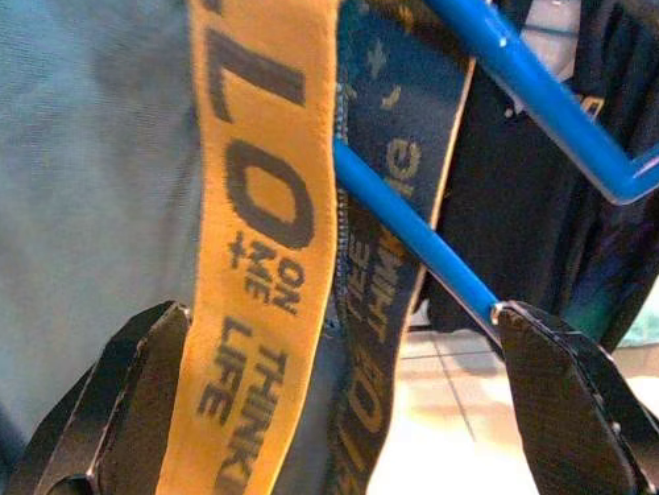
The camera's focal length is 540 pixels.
Q: I need to know if the spot at (81,419) is closer than 100 mm to the camera.
A: Yes.
Q: What's the spatial distance between the spot at (81,419) and the spot at (529,316) in mm? Number only.
A: 83
Q: Find the depth of the spot at (529,316). (in mm) Number only.
A: 107
Q: How far apart are the spot at (90,445) and the spot at (643,272) in real space, point to point in mm? Number only.
A: 978
